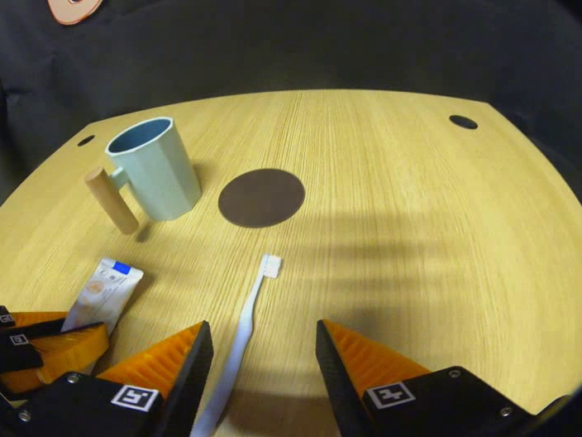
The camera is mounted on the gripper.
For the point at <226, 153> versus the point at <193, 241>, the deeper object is the point at <226, 153>.
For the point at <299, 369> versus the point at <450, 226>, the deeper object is the point at <450, 226>.
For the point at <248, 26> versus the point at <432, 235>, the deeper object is the point at <248, 26>.
